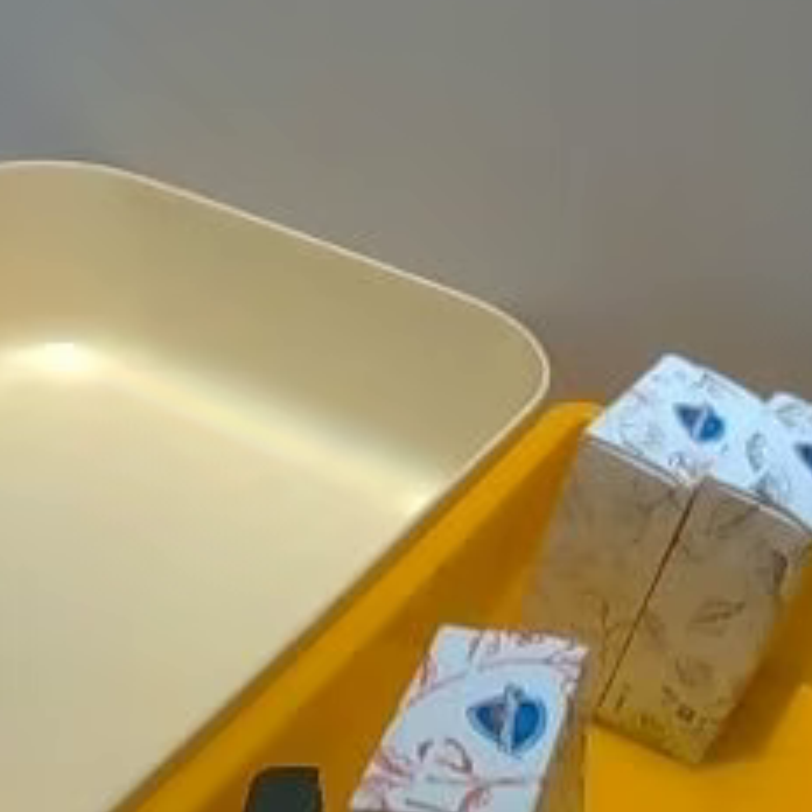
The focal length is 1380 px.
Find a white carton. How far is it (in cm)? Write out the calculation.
Location: (775, 495)
Opposite edges: (676, 543), (787, 603)
Span in pixels = sqrt((787 - 676)^2 + (603 - 543)^2) = 126 px
Actual span ≈ 3.4 cm
Distance from the camera = focal length * actual span / span in pixels = 1380 * 3.4 / 126 = 37.2 cm
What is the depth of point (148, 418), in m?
0.53
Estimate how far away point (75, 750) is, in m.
0.40
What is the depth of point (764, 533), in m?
0.37
